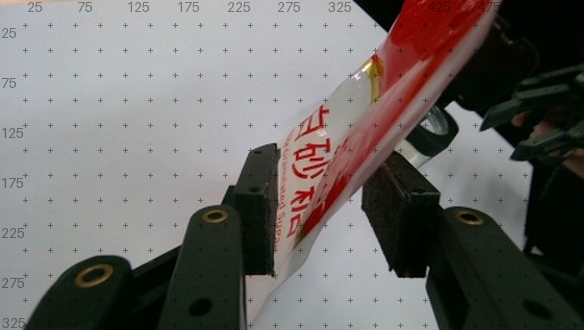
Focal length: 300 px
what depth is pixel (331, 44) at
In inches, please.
17.4
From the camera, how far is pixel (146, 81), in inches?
10.1
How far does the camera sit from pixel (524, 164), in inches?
20.2
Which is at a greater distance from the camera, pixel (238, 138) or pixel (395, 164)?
pixel (238, 138)
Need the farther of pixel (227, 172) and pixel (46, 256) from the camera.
pixel (227, 172)
